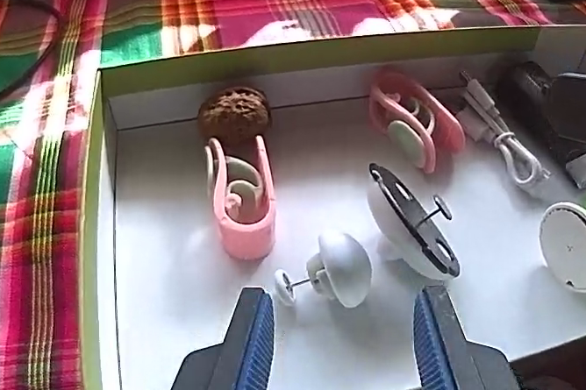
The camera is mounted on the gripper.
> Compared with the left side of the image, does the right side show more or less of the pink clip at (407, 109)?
more
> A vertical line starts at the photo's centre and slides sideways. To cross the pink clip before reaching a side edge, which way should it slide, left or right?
right
